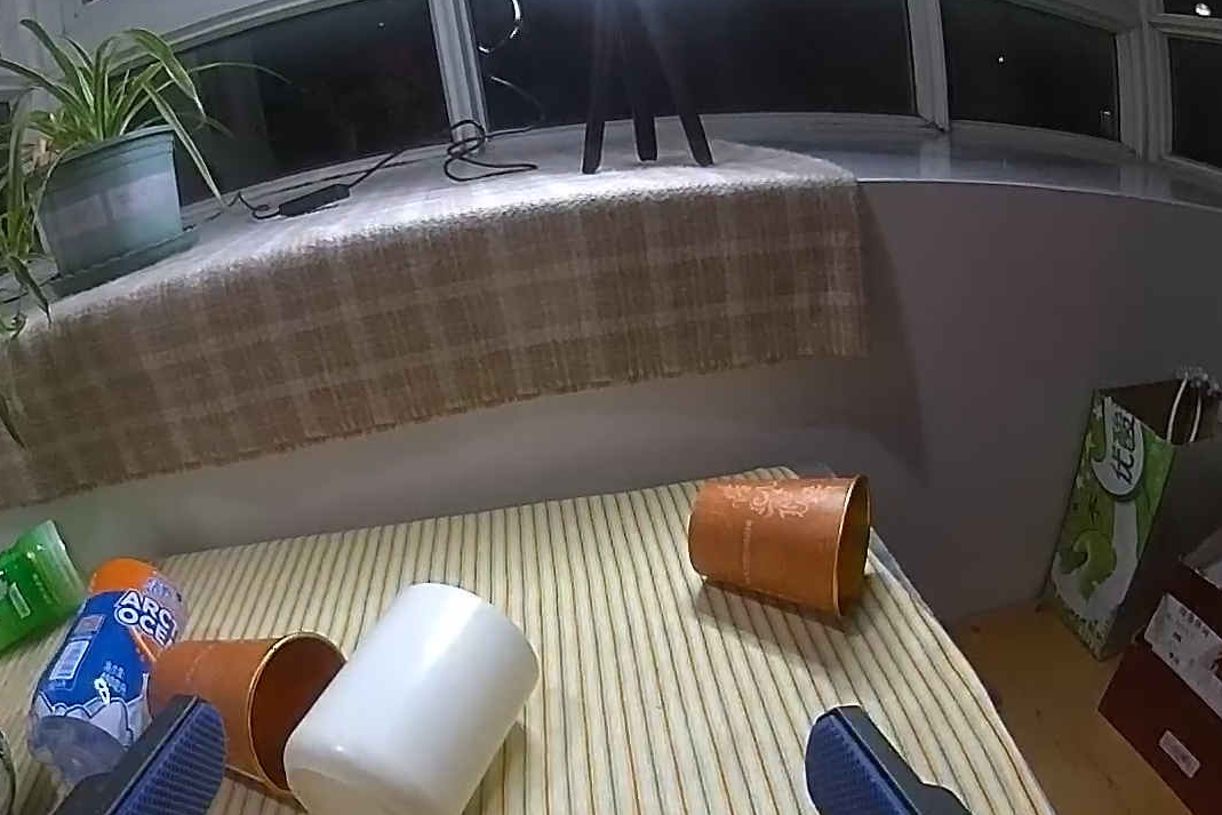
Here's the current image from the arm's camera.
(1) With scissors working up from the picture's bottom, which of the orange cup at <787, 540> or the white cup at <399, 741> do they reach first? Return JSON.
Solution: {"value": "the white cup"}
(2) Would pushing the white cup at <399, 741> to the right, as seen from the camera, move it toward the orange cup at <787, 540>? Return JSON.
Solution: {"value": "yes"}
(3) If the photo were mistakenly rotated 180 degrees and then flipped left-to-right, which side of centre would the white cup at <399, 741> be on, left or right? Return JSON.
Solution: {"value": "left"}
